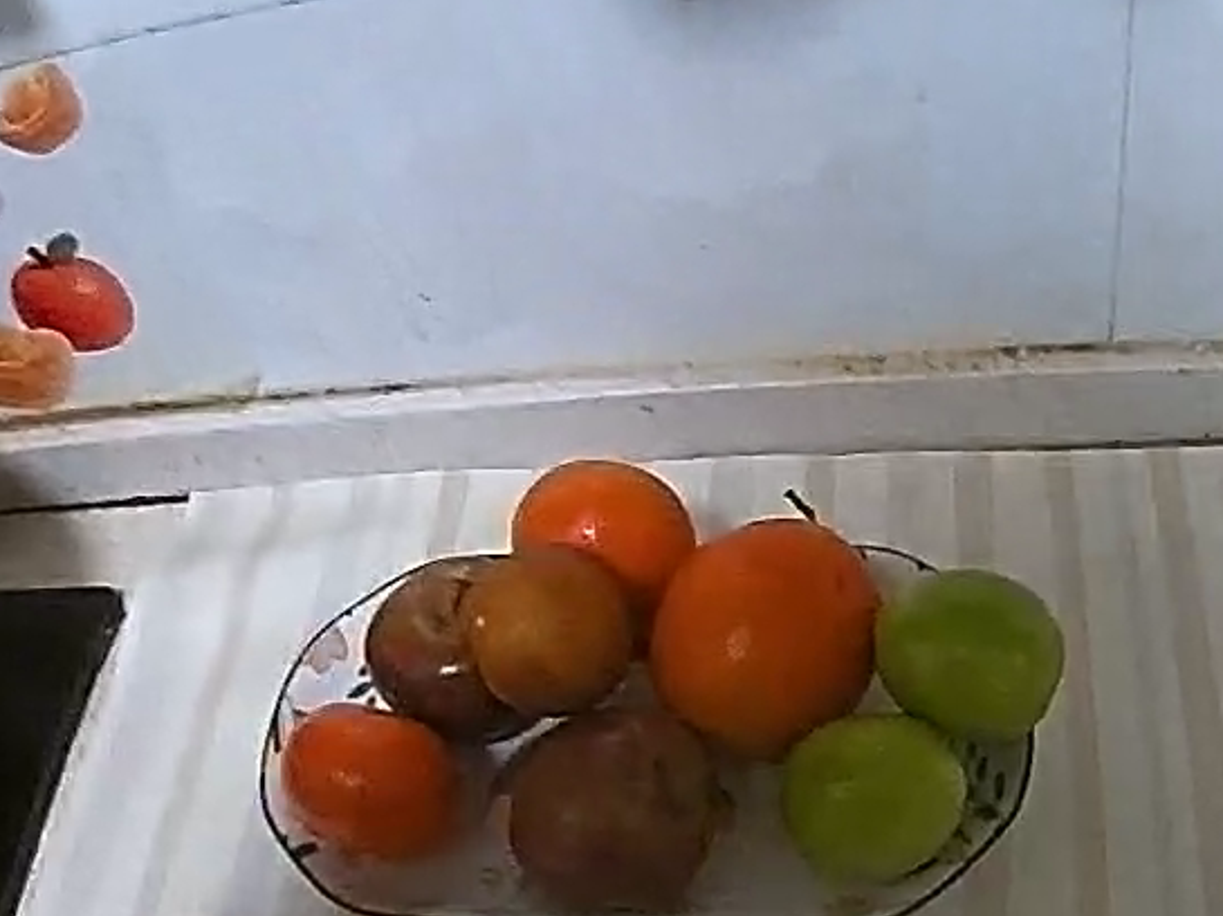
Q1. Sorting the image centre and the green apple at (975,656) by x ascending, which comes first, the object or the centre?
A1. The centre

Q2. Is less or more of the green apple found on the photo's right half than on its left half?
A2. More

